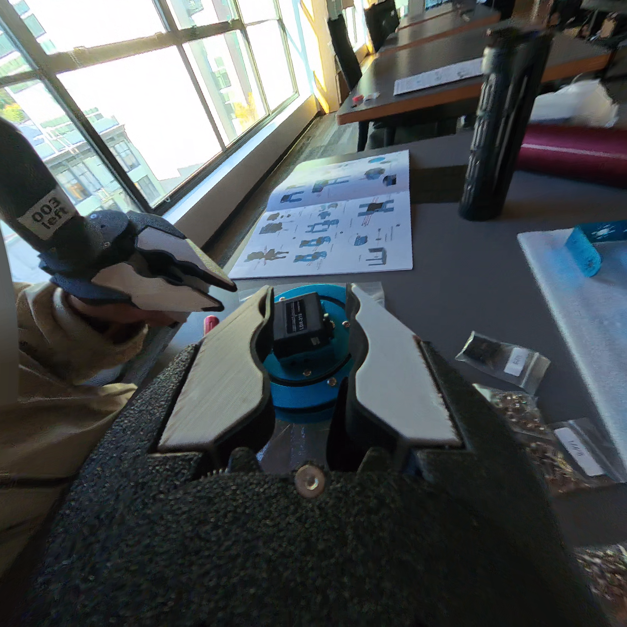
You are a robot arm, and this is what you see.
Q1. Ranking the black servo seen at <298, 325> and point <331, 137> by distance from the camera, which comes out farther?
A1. point <331, 137>

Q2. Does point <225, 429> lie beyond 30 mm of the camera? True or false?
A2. true

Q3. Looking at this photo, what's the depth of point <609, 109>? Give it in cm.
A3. 39.9 cm

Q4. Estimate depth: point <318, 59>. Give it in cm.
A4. 382.1 cm

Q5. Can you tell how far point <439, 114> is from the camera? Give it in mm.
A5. 906 mm

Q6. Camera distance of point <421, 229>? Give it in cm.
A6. 39.3 cm

